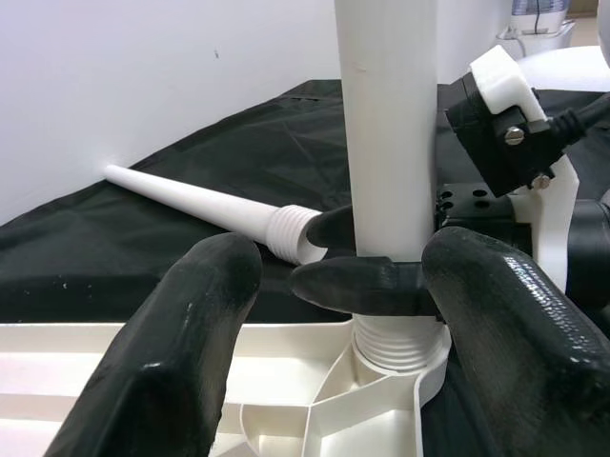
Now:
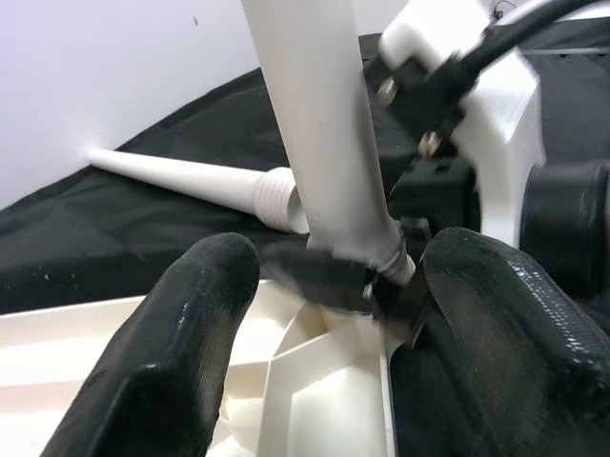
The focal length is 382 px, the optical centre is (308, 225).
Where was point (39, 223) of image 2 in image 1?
[56, 232]
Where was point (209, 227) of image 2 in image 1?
hidden
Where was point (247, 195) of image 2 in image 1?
[260, 226]
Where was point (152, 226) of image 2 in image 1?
[168, 246]
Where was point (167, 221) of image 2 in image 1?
[182, 243]
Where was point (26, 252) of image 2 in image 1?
[44, 260]
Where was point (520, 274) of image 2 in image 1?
on the gripper
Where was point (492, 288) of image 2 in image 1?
on the gripper
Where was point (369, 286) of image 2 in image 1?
moved
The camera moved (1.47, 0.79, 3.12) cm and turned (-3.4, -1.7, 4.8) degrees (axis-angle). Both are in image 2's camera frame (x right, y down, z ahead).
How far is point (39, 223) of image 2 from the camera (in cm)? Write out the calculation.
Match in image 1: (56, 232)
Lens distortion: small
Corrected for the turn = (56, 232) rotated by (3.4, 1.7, -4.8) degrees = (73, 230)
Shift in x = 73 − 39 = 34 px
Pixels from centre = 73 − 308 = -235 px
Depth = (focal length × move right − pixels from centre × move ahead) / shift = (382 × 1.47 − (-235) × 3.12) / 34 = (561.54 − (-733.2)) / 34 = 1294.74 / 34 = 38.1 cm
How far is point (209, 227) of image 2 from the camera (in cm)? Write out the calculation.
Match in image 1: hidden, so can't triangulate
Depth by eye ≈ 29.6 cm
